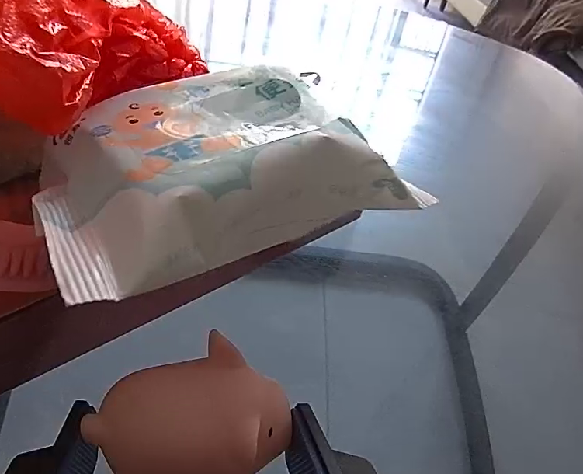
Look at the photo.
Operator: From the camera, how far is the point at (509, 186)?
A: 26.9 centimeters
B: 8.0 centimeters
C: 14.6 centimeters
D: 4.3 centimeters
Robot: A
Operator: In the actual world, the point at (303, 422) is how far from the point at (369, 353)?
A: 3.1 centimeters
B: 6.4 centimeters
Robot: B
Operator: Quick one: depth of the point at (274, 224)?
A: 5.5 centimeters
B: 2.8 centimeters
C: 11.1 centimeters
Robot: C
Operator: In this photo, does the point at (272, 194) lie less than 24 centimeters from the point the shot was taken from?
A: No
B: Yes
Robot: B
